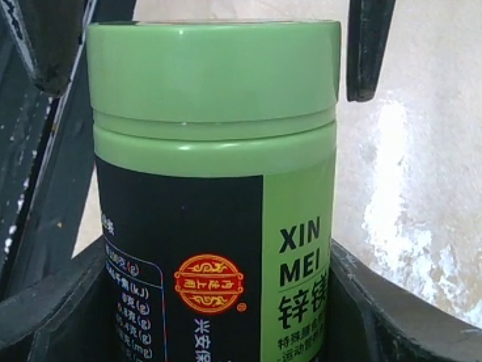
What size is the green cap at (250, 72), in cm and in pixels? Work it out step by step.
Physical size ≈ 4.5 cm
Endpoints: (90, 76), (339, 70)
Apparent size = √((339 − 90)² + (76 − 70)²) = 249 px
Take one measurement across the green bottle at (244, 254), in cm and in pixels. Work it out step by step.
Physical size ≈ 4.5 cm
Endpoints: (108, 254), (329, 254)
Apparent size = 329 − 108 = 221 px
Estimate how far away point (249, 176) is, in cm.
8.7
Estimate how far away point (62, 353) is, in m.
0.082
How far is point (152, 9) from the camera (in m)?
0.373
